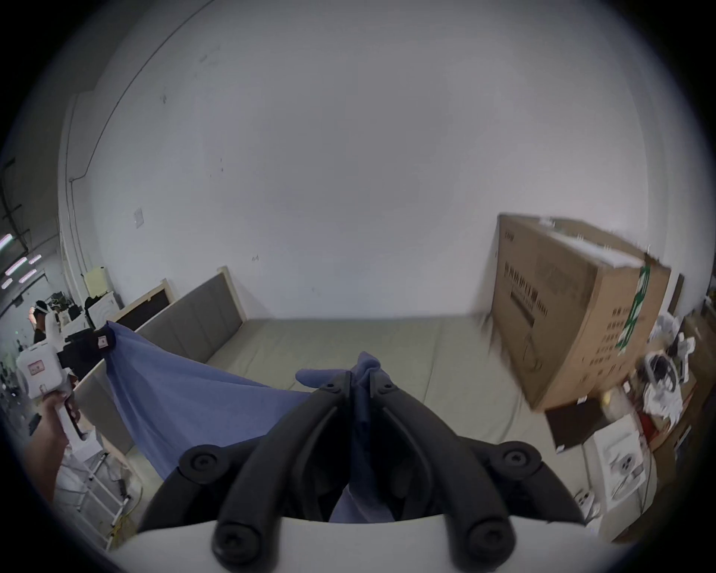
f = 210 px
pixel column 433, row 314 z-depth ... 41.7 inches.
camera-to-pixel column 351, row 280 distance ... 41.9 inches.
pixel column 473, row 226 depth estimate ... 32.7 inches.
pixel column 517, row 347 z-depth ... 25.5 inches.
